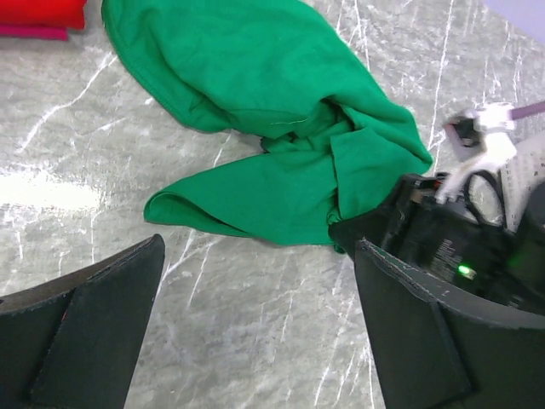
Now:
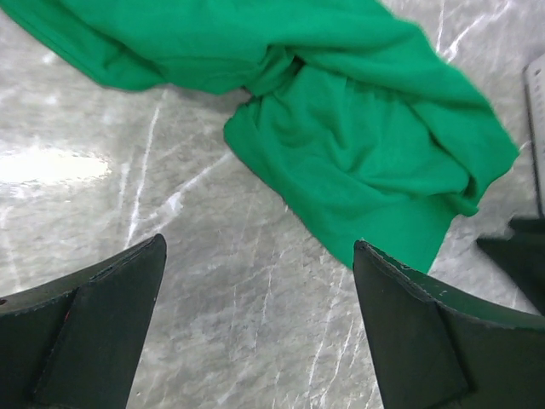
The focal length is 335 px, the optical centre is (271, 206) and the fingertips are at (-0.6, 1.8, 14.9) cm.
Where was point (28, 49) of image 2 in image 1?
[136, 93]
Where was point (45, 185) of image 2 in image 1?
[129, 197]
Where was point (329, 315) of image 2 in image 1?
[335, 342]
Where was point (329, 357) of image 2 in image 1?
[333, 382]
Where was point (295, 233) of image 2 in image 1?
[315, 265]
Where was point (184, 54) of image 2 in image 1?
[252, 106]
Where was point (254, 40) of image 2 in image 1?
[308, 96]
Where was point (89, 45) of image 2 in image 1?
[180, 95]
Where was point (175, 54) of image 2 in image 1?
[246, 106]
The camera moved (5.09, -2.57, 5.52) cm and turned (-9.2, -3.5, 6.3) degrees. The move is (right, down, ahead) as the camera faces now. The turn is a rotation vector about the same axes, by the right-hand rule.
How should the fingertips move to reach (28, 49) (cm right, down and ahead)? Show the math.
In image 1: (136, 93)
Lens distortion: small
Without the rotation = (136, 93) rotated by (9.2, 3.5, -6.3) degrees = (136, 48)
Parallax in x = 136 - 28 = 108 px
Pixels from centre = 136 - 271 = -135 px
Depth = (focal length × move right - pixels from centre × move ahead) / parallax = (335 × 5.09 - (-135) × 5.52) / 108 = (1705.15 - (-745.2)) / 108 = 2450.35 / 108 = 22.7 cm
Right of the camera ≈ -16.7 cm
Down from the camera ≈ -10.8 cm
From the fingertips = (right, down, depth) - fingertips = (-16.7, -10.8, 22.7) - (-0.6, 1.8, 14.9) = (-16.1, -12.6, 7.8) cm
Between the fingers? no
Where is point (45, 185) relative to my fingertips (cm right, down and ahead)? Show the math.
In image 1: (129, 197)
Lens distortion: small
Without the rotation = (129, 197) rotated by (9.2, 3.5, -6.3) degrees = (148, 158)
Parallax in x = 148 - 45 = 103 px
Pixels from centre = 148 - 271 = -123 px
Depth = (focal length × move right - pixels from centre × move ahead) / parallax = (335 × 5.09 - (-123) × 5.52) / 103 = (1705.15 - (-678.96)) / 103 = 2384.11 / 103 = 23.1 cm
Right of the camera ≈ -15.8 cm
Down from the camera ≈ -1.5 cm
From the fingertips = (right, down, depth) - fingertips = (-15.8, -1.5, 23.1) - (-0.6, 1.8, 14.9) = (-15.2, -3.3, 8.2) cm
Between the fingers? no
